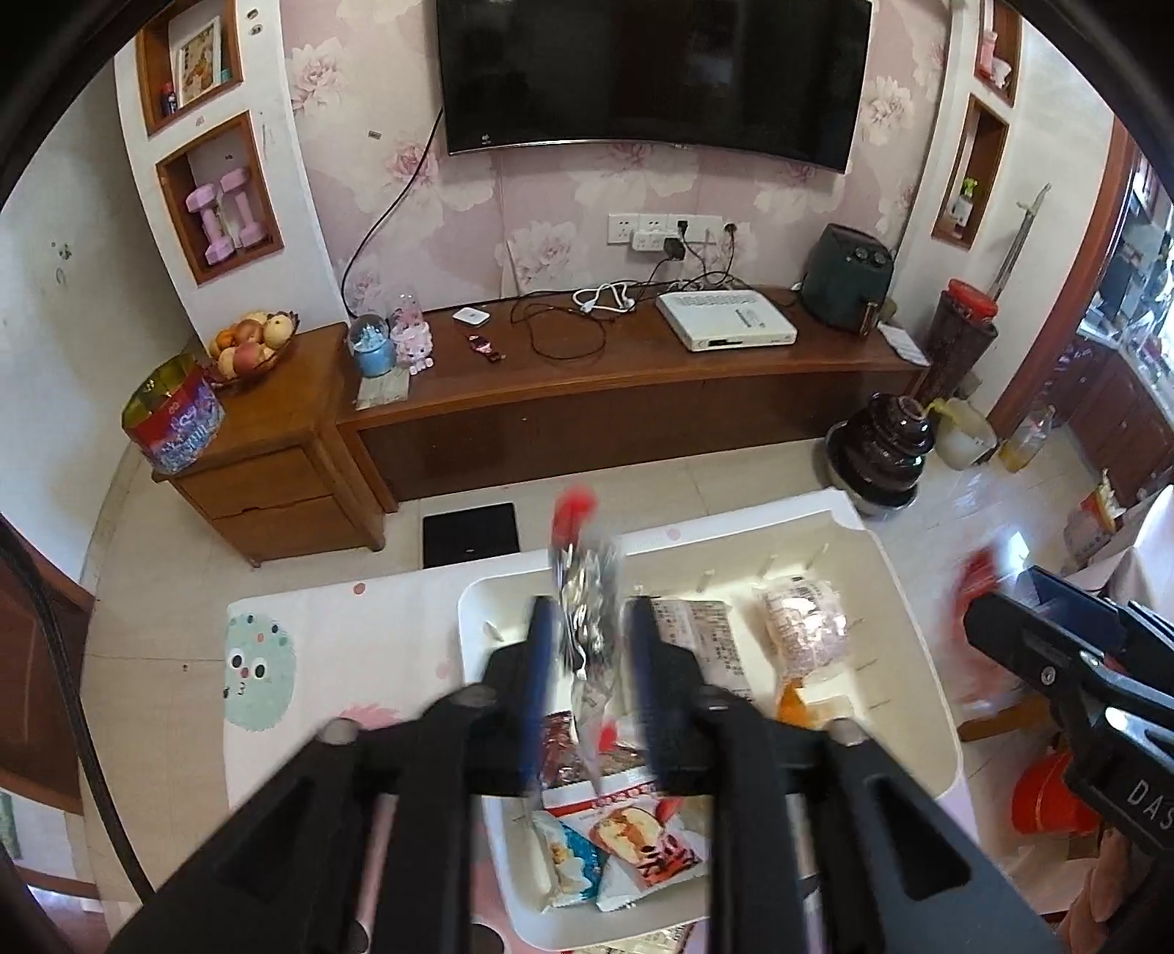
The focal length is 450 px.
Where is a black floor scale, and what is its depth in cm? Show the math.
Location: (470, 533)
Endpoints: (422, 543), (517, 526)
Size in the image = sqrt((517 - 422)^2 + (543 - 526)^2) = 97 px
Real size: about 25.4 cm
Distance from the camera = focal length * real size / size in the image = 450 * 25.4 / 97 = 117.8 cm
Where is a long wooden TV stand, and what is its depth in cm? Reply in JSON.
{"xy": [624, 390], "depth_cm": 100.2}
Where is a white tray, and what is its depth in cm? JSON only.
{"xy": [871, 590], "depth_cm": 29.6}
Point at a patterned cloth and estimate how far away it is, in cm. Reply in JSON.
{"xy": [294, 661], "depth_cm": 31.6}
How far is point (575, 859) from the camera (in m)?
0.220
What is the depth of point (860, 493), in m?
1.115
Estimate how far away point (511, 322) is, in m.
1.075
